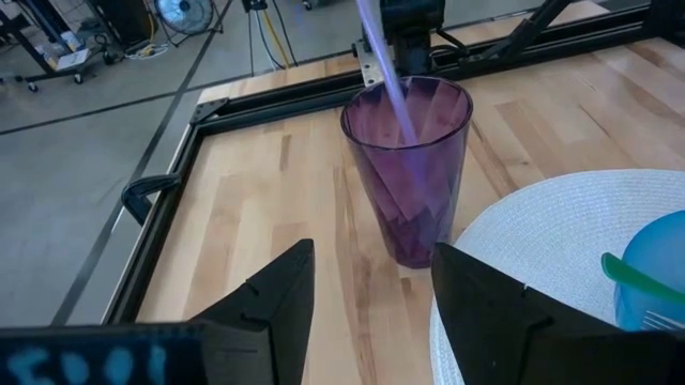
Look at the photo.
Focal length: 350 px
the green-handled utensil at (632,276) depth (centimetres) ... 21
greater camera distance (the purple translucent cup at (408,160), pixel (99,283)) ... pixel (99,283)
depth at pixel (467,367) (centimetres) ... 8
